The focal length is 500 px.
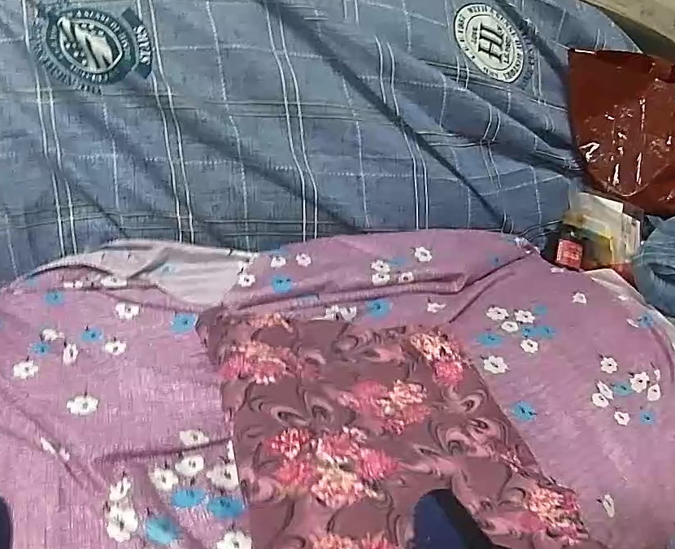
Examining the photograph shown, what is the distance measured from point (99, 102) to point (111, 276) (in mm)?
201

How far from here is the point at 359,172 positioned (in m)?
0.613

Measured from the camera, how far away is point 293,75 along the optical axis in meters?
0.568

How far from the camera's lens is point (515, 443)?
1.141ft

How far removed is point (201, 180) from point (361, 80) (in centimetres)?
23.3

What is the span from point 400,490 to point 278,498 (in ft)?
0.244

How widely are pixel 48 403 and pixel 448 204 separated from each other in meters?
0.532

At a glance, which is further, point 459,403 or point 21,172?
point 21,172

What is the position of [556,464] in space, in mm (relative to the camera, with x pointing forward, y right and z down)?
(361, 186, 142)

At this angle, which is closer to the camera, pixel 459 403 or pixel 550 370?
pixel 459 403

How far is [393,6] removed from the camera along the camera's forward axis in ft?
1.991

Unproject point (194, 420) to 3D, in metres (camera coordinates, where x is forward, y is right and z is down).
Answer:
(0.353, -0.105, 0.109)

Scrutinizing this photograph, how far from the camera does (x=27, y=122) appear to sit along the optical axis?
465 millimetres

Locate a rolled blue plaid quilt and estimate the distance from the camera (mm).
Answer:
[172, 128], 530 mm

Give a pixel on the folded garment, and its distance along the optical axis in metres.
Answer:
(366, 471), 0.289 metres

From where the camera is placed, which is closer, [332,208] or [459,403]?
[459,403]

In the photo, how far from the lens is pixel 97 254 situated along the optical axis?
50.6 cm

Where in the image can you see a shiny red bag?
[634,137]

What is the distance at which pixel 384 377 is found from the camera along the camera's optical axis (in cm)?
38.1

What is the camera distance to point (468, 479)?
0.988ft
